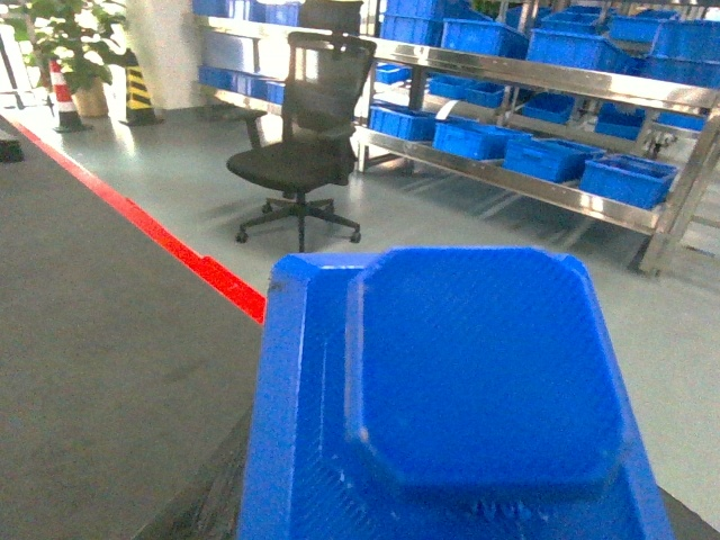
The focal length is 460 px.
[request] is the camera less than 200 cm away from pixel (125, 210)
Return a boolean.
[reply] True
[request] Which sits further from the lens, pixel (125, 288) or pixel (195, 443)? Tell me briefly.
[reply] Pixel (125, 288) is the farther one.
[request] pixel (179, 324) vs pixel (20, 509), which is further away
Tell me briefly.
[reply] Pixel (179, 324) is further.
